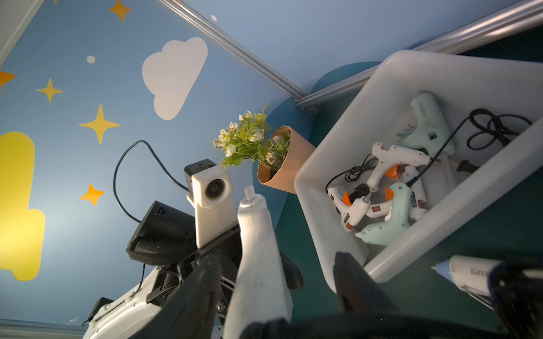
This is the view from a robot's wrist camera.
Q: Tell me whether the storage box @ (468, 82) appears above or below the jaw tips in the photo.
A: above
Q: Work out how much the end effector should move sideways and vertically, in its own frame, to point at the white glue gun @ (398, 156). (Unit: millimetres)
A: 262 mm to the right, 81 mm down
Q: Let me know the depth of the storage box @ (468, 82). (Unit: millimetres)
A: around 312 mm
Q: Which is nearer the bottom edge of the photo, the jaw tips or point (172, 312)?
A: point (172, 312)
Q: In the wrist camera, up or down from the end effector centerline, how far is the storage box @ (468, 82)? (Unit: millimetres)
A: 55 mm up
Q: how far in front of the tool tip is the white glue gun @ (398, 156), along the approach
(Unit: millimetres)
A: around 297 mm
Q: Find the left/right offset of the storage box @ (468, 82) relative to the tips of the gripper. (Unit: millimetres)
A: 322 mm to the right
